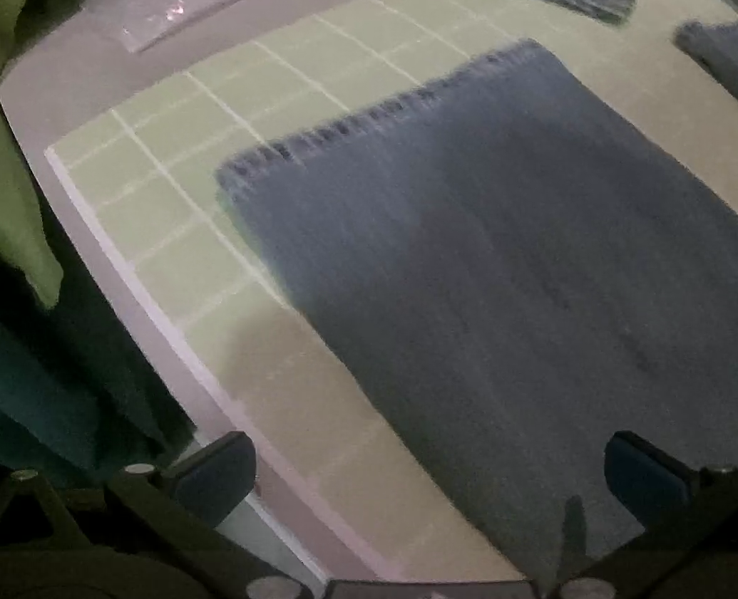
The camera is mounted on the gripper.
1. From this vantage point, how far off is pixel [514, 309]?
Roughly 214 millimeters.
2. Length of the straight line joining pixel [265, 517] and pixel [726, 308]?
About 232 millimeters, straight-line.
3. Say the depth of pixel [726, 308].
224 millimeters or so.
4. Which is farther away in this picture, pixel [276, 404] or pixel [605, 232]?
Pixel [605, 232], by depth.
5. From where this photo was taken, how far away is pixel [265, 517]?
Maybe 170 millimeters.
